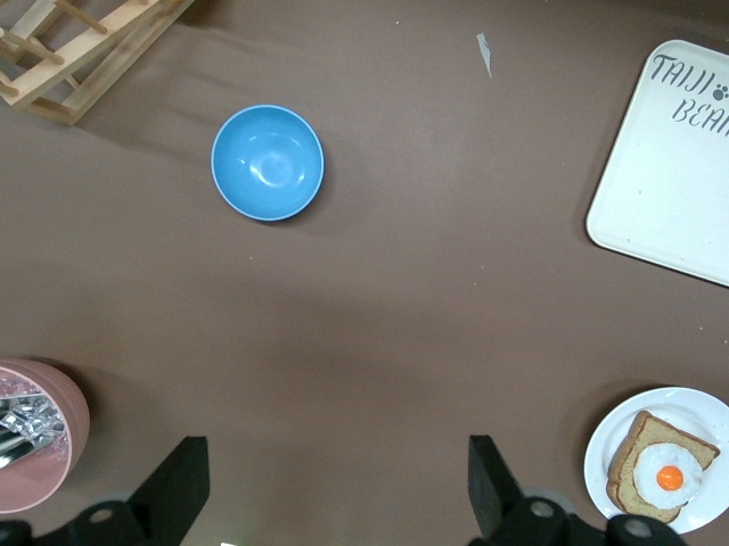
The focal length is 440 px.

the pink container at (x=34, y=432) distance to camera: 59.2 cm
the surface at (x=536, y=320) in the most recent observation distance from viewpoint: 59.5 cm
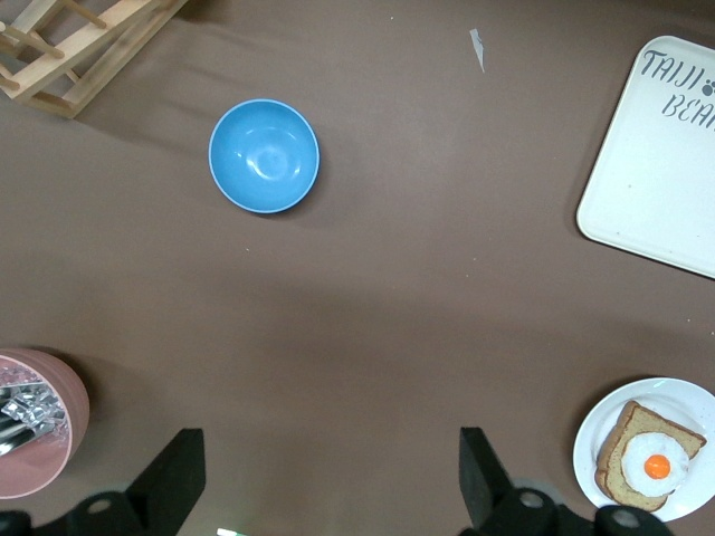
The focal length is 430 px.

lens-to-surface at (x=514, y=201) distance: 57.1 cm
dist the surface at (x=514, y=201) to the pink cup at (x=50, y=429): 70.9 cm
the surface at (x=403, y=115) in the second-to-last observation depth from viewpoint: 55.4 cm
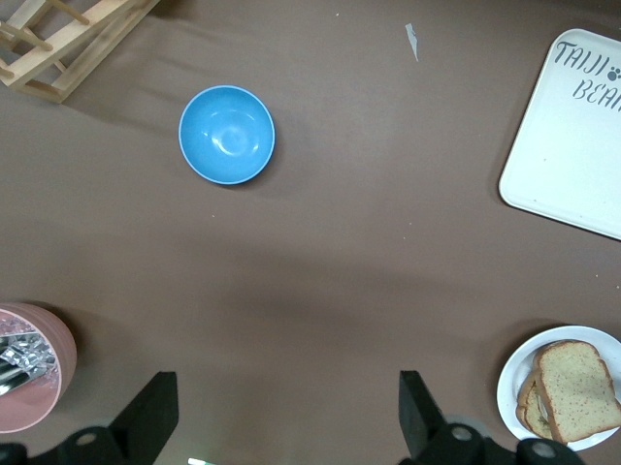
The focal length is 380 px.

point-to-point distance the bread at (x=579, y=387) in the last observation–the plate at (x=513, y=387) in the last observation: 9.1 cm
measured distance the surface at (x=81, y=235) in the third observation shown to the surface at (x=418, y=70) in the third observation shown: 58.0 cm
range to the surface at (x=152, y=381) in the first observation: 61.7 cm
